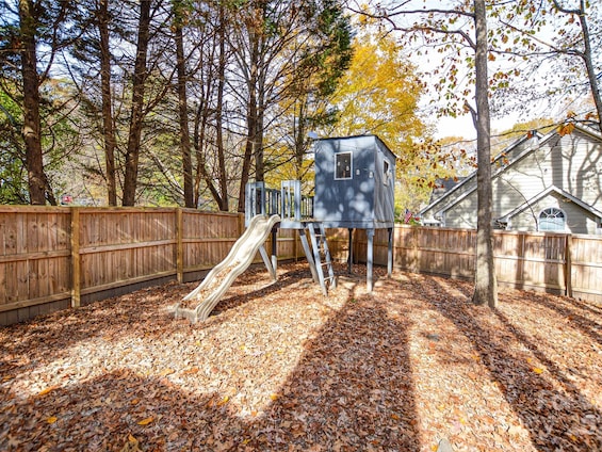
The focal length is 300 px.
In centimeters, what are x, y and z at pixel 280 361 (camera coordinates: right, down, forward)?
(-26, 177, 393)

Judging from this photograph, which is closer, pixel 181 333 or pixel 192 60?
pixel 181 333

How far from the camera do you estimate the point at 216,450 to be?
8.34 feet

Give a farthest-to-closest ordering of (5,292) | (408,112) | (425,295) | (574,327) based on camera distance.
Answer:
(408,112) → (425,295) → (574,327) → (5,292)

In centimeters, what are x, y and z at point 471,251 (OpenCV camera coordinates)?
(533, 78, 931)

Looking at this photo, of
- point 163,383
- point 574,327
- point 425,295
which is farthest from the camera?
point 425,295

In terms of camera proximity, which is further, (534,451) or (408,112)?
(408,112)

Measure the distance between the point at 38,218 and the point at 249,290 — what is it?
162 inches

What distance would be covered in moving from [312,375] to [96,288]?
15.5 ft

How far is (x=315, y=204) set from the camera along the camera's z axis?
809 cm

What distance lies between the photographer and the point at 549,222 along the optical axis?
38.2 feet

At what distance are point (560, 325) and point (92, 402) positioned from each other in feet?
24.2

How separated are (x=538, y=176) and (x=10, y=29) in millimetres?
16705

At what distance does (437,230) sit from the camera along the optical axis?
10027 mm

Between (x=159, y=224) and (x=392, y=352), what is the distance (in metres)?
5.91

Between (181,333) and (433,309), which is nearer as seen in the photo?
(181,333)

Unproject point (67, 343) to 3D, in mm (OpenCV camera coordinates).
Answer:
(-3183, 1607, 4179)

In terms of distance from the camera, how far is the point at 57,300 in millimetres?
5258

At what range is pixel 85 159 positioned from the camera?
16.7 meters

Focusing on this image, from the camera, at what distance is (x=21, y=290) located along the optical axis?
15.8 ft

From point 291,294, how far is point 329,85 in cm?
794

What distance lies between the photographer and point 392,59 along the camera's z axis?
12.5 metres

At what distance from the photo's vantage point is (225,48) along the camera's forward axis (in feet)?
34.8
